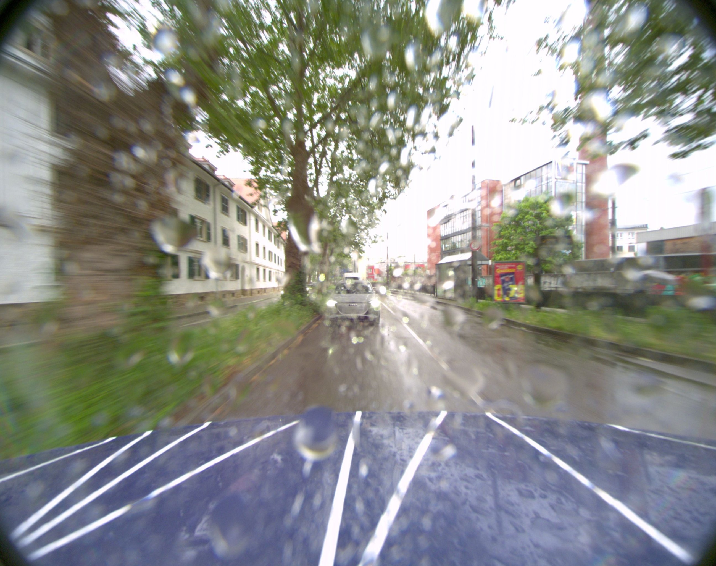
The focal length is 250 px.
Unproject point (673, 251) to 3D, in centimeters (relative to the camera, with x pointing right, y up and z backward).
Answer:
(2248, 249, -1802)

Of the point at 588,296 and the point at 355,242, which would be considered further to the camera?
the point at 355,242

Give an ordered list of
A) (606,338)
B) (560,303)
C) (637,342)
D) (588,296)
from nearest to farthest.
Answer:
(637,342), (606,338), (588,296), (560,303)

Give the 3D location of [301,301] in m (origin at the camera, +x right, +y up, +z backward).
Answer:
(-2.40, -0.65, -10.48)

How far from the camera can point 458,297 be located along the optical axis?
1663 centimetres

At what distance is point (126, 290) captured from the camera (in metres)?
3.02

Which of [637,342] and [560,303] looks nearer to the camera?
[637,342]

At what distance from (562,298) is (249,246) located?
27.5 metres

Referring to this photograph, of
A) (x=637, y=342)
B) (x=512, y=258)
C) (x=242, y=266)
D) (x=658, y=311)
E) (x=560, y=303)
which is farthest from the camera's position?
(x=512, y=258)

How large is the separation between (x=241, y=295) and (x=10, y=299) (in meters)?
16.3

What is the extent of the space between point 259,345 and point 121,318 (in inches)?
119

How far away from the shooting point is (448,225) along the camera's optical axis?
58989mm

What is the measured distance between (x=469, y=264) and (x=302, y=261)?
1051cm

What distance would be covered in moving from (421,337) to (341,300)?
2853mm

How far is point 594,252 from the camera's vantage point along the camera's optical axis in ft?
119

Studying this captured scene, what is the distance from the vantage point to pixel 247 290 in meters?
27.1

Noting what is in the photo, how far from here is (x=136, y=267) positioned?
3.10 metres

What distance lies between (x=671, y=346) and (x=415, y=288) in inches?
790

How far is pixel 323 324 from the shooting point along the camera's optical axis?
32.2 ft

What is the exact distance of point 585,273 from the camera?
58.0 ft

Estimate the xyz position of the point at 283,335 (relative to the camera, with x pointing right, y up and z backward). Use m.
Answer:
(-2.15, -1.39, -7.11)

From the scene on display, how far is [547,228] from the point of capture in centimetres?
3073

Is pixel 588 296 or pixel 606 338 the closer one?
pixel 606 338
